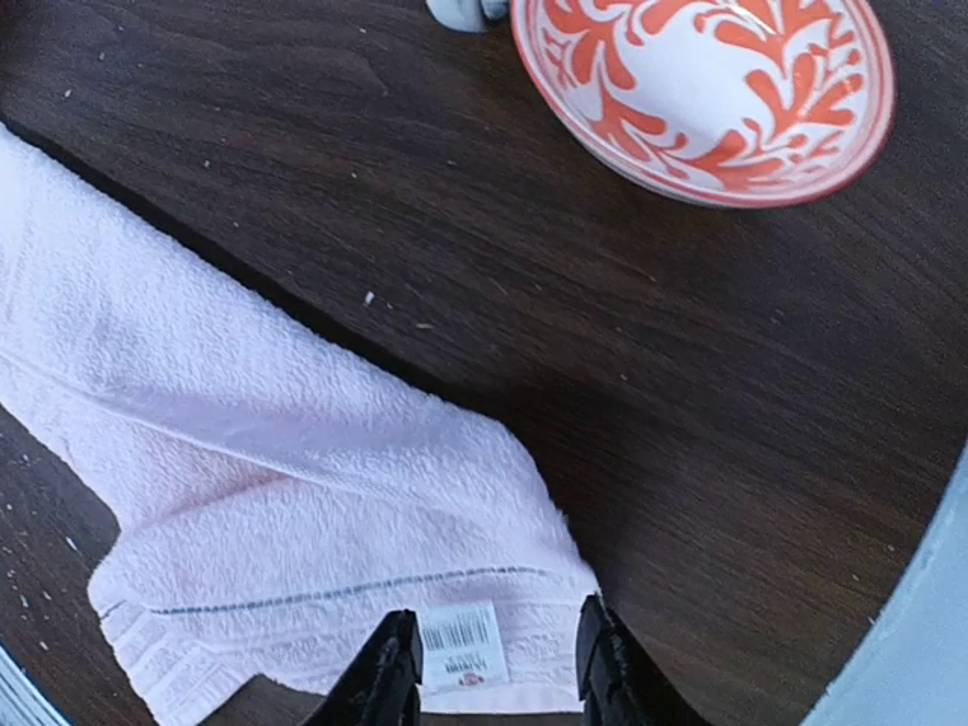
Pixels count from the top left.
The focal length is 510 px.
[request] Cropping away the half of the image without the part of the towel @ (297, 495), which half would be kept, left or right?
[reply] left
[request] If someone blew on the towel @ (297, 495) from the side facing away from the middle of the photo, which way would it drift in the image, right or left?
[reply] right
